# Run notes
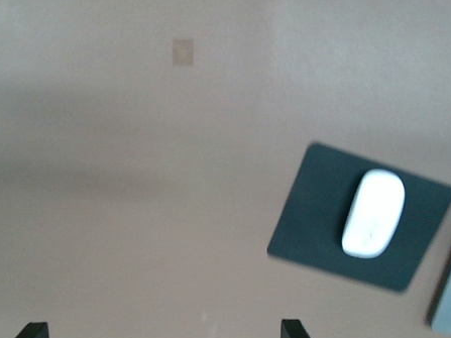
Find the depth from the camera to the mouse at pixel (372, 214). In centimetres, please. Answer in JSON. {"estimate_cm": 49.7}
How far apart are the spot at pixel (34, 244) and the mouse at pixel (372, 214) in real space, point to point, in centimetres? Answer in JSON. {"estimate_cm": 43.4}
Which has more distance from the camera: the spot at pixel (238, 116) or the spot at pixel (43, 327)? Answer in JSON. {"estimate": "spot at pixel (238, 116)"}
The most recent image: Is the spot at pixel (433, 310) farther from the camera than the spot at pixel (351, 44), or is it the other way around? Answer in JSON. {"estimate": "spot at pixel (433, 310)"}
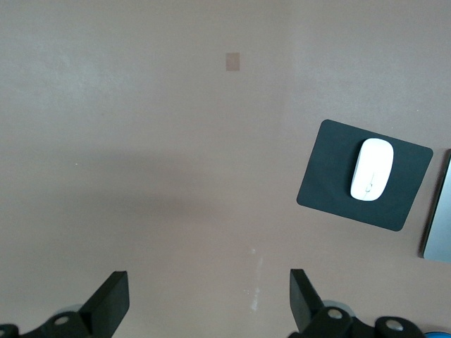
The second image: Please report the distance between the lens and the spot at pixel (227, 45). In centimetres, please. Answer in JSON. {"estimate_cm": 46.2}
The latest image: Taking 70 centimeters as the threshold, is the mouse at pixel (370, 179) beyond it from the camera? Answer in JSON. {"estimate": false}
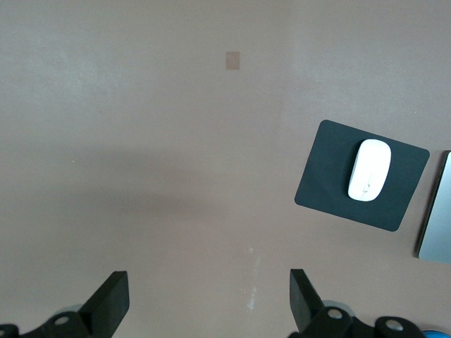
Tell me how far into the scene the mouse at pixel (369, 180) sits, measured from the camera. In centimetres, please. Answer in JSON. {"estimate_cm": 47.6}
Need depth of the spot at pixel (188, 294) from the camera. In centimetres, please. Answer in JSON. {"estimate_cm": 55.4}
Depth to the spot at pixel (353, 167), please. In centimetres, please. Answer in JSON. {"estimate_cm": 48.0}
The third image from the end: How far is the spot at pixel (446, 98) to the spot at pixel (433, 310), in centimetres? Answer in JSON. {"estimate_cm": 29.4}
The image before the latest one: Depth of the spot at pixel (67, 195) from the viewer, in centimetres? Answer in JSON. {"estimate_cm": 52.7}
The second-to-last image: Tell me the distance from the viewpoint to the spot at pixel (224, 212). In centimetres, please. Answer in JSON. {"estimate_cm": 51.8}
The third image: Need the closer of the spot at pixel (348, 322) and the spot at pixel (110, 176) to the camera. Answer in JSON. {"estimate": "spot at pixel (348, 322)"}
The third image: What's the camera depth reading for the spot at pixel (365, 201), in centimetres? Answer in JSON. {"estimate_cm": 50.5}
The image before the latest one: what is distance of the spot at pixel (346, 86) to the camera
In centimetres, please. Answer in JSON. {"estimate_cm": 46.6}
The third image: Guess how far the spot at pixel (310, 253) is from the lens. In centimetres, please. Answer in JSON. {"estimate_cm": 52.8}
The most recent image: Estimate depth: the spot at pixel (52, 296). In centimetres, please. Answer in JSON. {"estimate_cm": 56.7}
